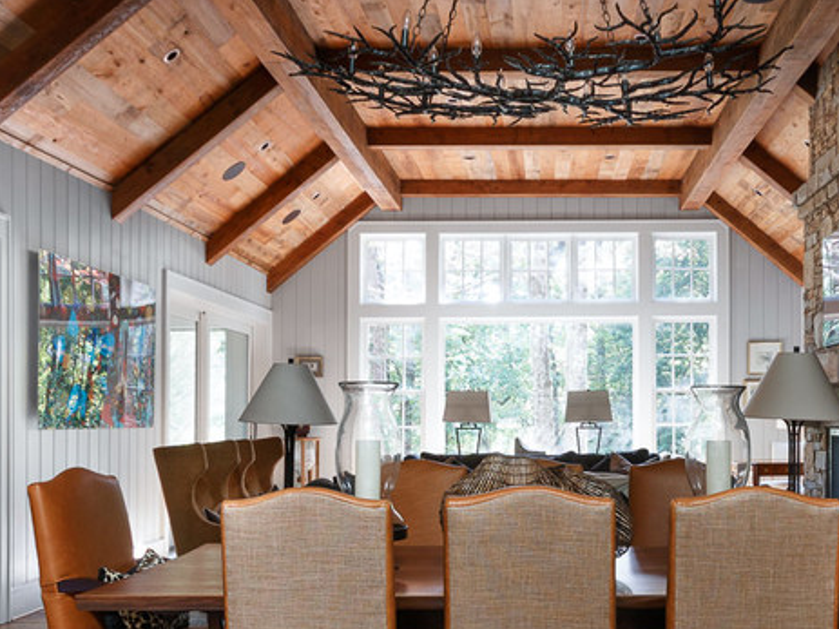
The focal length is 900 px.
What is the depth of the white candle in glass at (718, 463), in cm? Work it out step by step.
Endpoints: (718, 439), (718, 492)
Physical span ≈ 15.6 cm
Span in pixels = 492 − 439 = 53 px
Distance = focal length × physical span ÷ span in pixels = 900 × 15.6 ÷ 53 = 264.9 cm
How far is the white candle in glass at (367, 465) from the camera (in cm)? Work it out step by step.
Endpoints: (368, 438), (367, 499)
Physical span ≈ 17.4 cm
Span in pixels = √((368 − 367)² + (499 − 438)²) = 61 px
Distance = focal length × physical span ÷ span in pixels = 900 × 17.4 ÷ 61 = 256.7 cm
